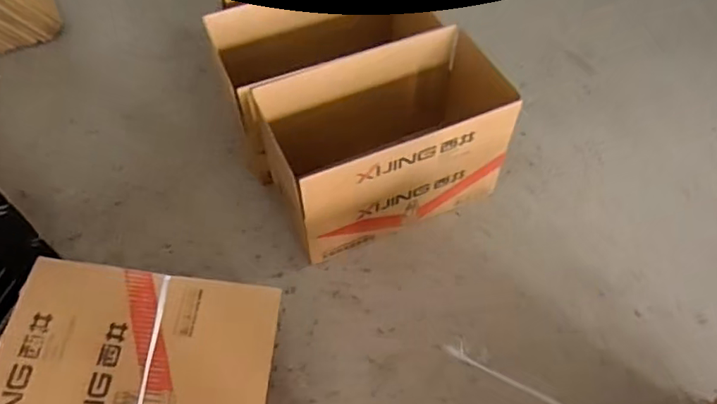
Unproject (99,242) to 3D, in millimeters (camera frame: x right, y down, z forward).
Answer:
(-416, 65, 908)

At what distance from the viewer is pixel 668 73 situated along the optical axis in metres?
1.079

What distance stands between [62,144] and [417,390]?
74.1 centimetres

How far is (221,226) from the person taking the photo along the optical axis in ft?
3.011

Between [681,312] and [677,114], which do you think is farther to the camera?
[677,114]

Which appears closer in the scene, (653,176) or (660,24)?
(653,176)

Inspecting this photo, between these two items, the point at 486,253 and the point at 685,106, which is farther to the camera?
the point at 685,106

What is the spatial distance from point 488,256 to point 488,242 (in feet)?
0.074

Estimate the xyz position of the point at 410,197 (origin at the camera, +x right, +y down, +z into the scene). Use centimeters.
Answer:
(7.7, -0.7, 83.2)

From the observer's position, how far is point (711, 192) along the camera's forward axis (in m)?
0.877

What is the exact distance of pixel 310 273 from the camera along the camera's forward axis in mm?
862

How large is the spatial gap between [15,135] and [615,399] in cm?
105.6

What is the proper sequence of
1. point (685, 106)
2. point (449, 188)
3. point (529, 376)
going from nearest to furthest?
point (529, 376), point (449, 188), point (685, 106)

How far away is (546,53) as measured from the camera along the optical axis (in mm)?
1095

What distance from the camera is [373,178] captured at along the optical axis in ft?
2.464

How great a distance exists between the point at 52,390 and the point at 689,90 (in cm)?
114.0

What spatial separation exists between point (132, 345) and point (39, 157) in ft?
1.609

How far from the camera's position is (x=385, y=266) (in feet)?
2.801

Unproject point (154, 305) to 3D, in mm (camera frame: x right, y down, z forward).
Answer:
(-253, 128, 700)

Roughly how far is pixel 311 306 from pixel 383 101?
355mm

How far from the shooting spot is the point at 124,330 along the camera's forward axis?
2.228 feet

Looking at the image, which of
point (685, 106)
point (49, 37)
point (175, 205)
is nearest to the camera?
point (175, 205)

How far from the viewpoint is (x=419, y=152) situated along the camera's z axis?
0.756m
